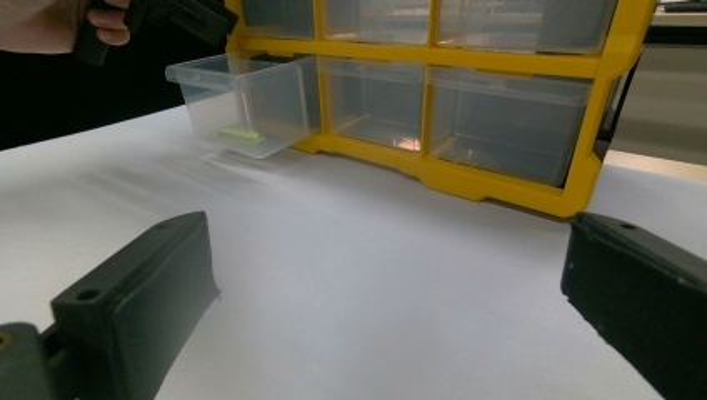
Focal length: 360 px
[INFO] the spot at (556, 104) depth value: 256 millimetres
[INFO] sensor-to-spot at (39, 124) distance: 754 millimetres
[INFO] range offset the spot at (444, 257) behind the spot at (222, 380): 73 millimetres
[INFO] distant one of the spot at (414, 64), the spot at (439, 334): the spot at (414, 64)
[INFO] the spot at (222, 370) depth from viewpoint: 179 millimetres
